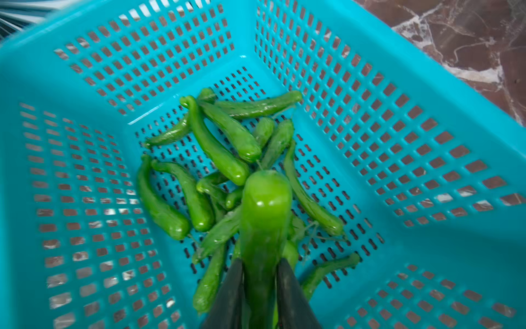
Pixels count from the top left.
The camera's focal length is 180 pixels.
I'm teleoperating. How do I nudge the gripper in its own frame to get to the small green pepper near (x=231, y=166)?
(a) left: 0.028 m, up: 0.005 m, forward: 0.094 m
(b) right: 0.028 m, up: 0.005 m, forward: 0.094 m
(a)
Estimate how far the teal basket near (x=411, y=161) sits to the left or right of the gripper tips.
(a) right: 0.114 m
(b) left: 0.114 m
(a)
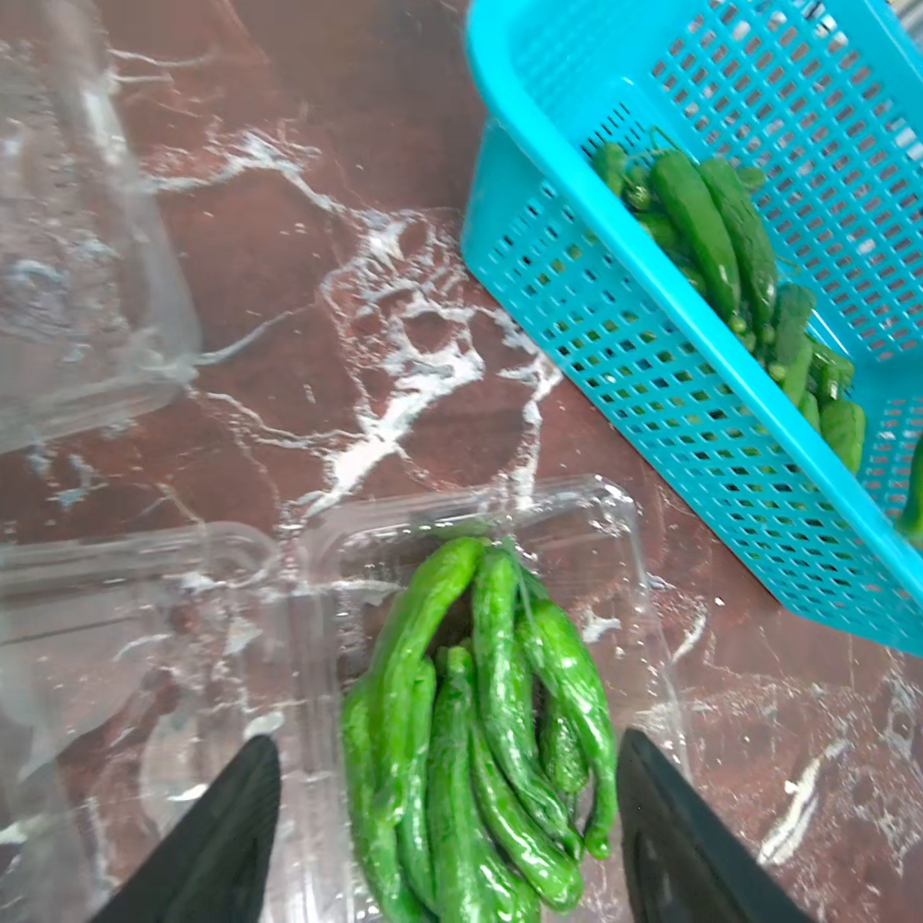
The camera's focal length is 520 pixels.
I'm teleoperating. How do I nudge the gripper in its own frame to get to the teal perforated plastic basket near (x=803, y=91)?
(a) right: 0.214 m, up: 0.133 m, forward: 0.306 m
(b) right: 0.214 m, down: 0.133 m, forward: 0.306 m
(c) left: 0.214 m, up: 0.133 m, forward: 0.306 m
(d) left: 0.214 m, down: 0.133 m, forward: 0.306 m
(a)
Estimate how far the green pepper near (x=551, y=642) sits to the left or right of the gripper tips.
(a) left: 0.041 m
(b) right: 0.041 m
(b)
